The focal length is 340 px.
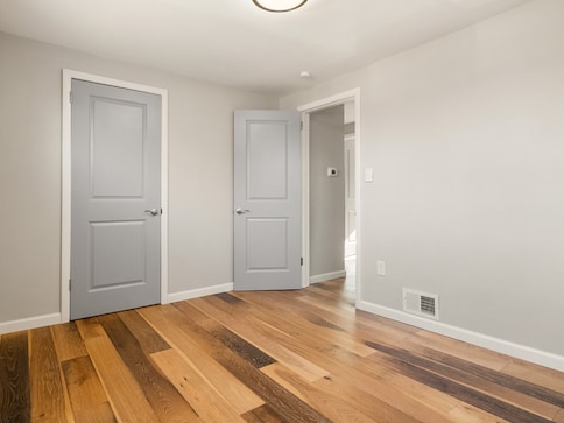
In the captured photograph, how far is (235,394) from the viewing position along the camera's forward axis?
1771 mm

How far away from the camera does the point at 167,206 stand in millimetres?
3214

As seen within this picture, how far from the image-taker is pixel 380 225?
3.03 m

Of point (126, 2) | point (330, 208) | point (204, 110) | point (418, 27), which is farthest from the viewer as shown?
point (330, 208)

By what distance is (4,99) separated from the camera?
2359 millimetres

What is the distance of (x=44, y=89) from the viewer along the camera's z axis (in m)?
2.54

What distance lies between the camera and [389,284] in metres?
2.99

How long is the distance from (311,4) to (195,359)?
2358mm

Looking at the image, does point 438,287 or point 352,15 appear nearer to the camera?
point 352,15

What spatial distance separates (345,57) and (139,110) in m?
1.92

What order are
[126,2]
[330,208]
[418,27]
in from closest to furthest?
[126,2] → [418,27] → [330,208]

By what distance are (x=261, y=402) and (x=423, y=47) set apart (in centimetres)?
275

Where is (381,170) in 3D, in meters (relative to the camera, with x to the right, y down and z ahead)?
(0.87, -0.37, 3.01)

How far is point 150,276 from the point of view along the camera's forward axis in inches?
123

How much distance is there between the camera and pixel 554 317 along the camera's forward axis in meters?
2.16

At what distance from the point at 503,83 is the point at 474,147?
441 millimetres

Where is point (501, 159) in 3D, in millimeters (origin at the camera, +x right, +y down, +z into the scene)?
(1452, -353, 2311)

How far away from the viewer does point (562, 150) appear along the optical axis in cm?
209

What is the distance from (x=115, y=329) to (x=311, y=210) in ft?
7.82

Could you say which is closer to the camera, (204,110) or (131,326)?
(131,326)

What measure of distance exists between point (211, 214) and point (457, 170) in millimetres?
2304

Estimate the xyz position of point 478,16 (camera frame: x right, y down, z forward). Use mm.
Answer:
(1324, -1321, 2302)

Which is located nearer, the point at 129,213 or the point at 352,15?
the point at 352,15
